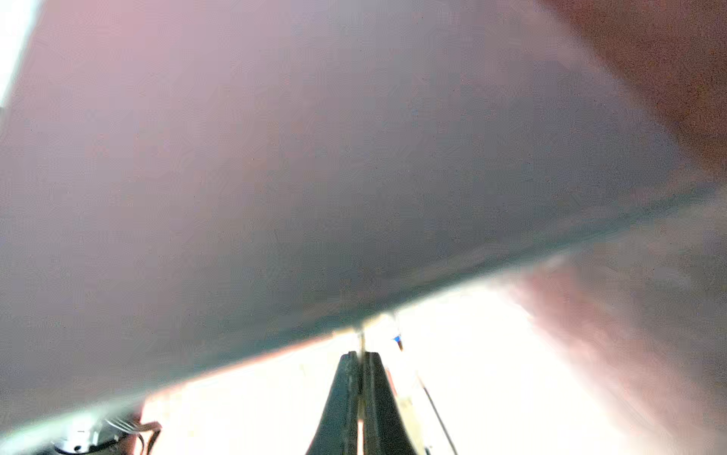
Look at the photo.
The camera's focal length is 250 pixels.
Question: Which is closest to the camera between the spot at x=364, y=375 and the spot at x=412, y=421?
A) the spot at x=364, y=375 B) the spot at x=412, y=421
Answer: A

Question: Quick one: depth of the spot at x=358, y=407?
A) 44 mm B) 72 mm
Answer: B

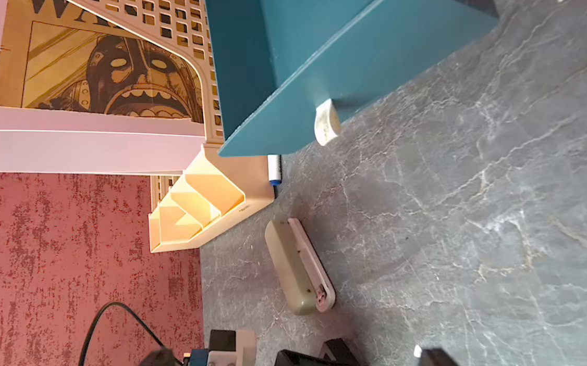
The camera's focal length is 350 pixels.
Question: Which is closest to the camera between the spot at x=117, y=291 and the spot at x=562, y=12?
A) the spot at x=562, y=12 B) the spot at x=117, y=291
Answer: A

Question: Quick one: depth of the spot at x=423, y=7?
A) 270 mm B) 136 mm C) 192 mm
Answer: B

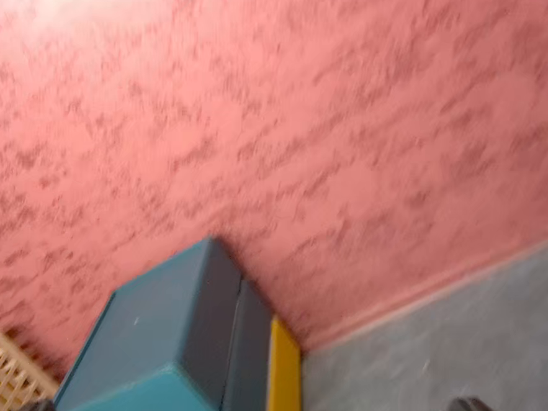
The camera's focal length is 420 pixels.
Question: Which is closest to the camera between the spot at x=197, y=376 and the spot at x=396, y=205?
A) the spot at x=396, y=205 B) the spot at x=197, y=376
Answer: B

Question: Quick one: depth of the spot at x=34, y=393?
A) 605 mm B) 1206 mm
Answer: A

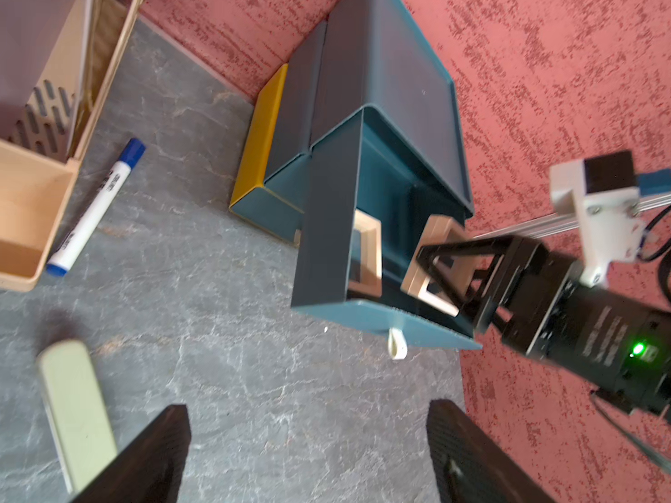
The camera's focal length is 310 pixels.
Question: Which is closest to the camera between the spot at x=126, y=313 and the spot at x=27, y=316?
A) the spot at x=27, y=316 B) the spot at x=126, y=313
Answer: A

Question: Quick one: depth of the spot at x=243, y=482?
A) 1296 mm B) 154 mm C) 637 mm D) 313 mm
Answer: D

